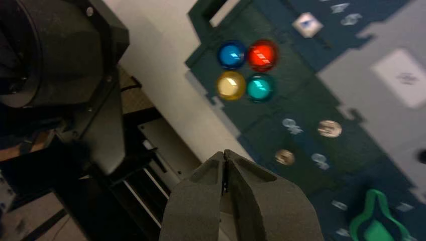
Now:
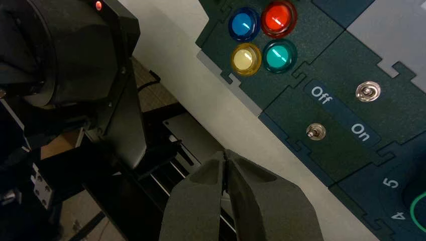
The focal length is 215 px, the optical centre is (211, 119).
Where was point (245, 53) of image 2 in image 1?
[230, 80]
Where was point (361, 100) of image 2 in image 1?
[324, 135]
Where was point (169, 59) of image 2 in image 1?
[153, 69]
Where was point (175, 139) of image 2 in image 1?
[150, 145]
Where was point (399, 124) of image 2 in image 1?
[350, 158]
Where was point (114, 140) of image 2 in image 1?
[89, 144]
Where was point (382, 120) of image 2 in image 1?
[338, 153]
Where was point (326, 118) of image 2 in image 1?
[294, 146]
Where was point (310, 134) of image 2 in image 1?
[280, 159]
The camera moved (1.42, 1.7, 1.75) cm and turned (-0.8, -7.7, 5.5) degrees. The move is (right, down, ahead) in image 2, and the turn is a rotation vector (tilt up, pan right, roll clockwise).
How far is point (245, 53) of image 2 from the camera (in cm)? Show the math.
Match in image 1: (230, 80)
Lens distortion: small
With the camera's turn undone = (230, 80) rotated by (0.8, 7.7, -5.5) degrees = (256, 73)
Shift in y = 73 - 53 = 20 px
Pixels from centre = 73 - 119 = -46 px
Depth = (focal length × move down - pixels from centre × move ahead) / shift = (215 × 1.7 - (-46) × 1.75) / 20 = (365.5 - (-80.5)) / 20 = 446 / 20 = 22.3 cm
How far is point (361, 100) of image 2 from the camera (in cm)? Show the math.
Match in image 1: (324, 135)
Lens distortion: small
With the camera's turn undone = (324, 135) rotated by (0.8, 7.7, -5.5) degrees = (365, 120)
Shift in y = 120 - 100 = 20 px
Pixels from centre = 120 - 119 = 1 px
Depth = (focal length × move down - pixels from centre × move ahead) / shift = (215 × 1.7 - 1 × 1.75) / 20 = (365.5 - 1.75) / 20 = 363.75 / 20 = 18.2 cm
